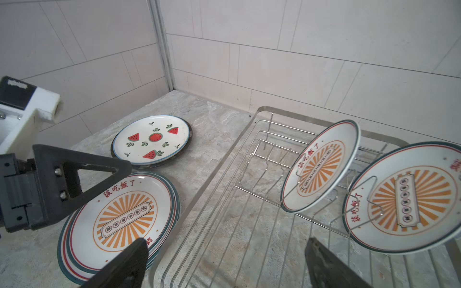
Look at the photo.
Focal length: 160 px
<question>What's the forward offset of the dish rack @ (239, 243) from the fingertips along the tool axis?
A: 24.4 centimetres
B: 13.6 centimetres</question>
<answer>B</answer>
<question>What's the forward offset of the plate @ (319, 168) from the fingertips along the tool axis?
A: 9.3 centimetres
B: 35.6 centimetres
C: 18.2 centimetres
D: 4.8 centimetres</question>
<answer>C</answer>
<question>Camera view: the plate @ (319, 168) left or right of the gripper?
A: right
B: left</question>
<answer>A</answer>
<question>How far left/right must the TCP travel to sit in line with the dish rack @ (239, 243)?
A: right 3.5 centimetres
B: left 3.5 centimetres</question>
<answer>A</answer>
